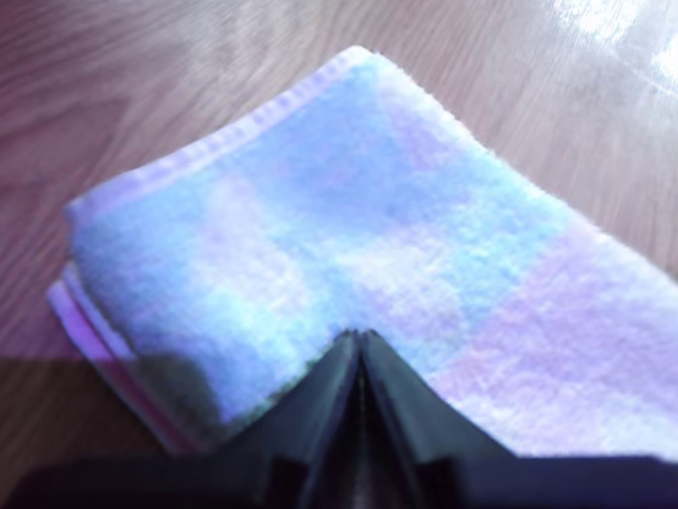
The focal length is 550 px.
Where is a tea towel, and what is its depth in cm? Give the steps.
Position in the image: (357, 283)
Endpoints: (71, 237), (663, 272)
Size in pixels = sqrt((663 - 71)^2 + (272 - 237)^2) = 593 px
True size ≈ 17.0 cm
Depth = focal length * true size / size in pixels = 550 * 17.0 / 593 = 15.8 cm
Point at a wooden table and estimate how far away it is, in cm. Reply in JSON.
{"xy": [126, 38], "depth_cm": 18.6}
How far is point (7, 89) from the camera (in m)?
0.162
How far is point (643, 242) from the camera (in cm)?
19.4
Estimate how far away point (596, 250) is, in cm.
17.2
